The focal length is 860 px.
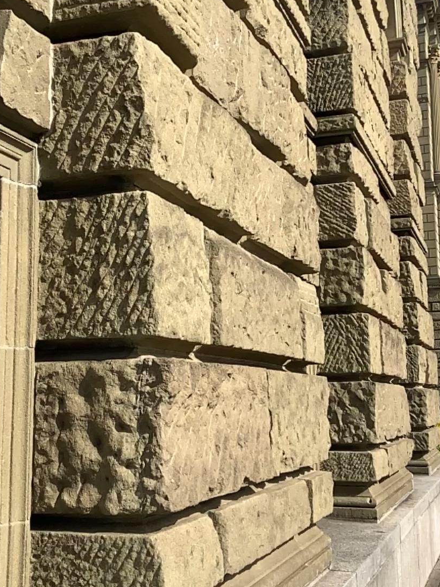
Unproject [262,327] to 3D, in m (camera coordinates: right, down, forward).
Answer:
(0.17, 0.14, 3.58)

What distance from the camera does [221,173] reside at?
130 inches

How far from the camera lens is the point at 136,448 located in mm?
2474

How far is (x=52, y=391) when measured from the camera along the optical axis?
2.54 meters

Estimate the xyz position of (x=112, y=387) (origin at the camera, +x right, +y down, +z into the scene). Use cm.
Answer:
(-31, 28, 253)

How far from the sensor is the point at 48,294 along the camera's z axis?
257cm

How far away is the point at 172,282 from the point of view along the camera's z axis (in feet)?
8.91

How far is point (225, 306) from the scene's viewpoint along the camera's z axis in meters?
3.15

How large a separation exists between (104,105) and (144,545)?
1.31 meters

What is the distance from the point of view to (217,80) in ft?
11.2

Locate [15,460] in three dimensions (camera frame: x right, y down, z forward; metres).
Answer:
(-0.60, 0.49, 2.52)

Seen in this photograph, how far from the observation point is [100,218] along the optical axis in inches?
102

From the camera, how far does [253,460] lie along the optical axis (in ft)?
10.9
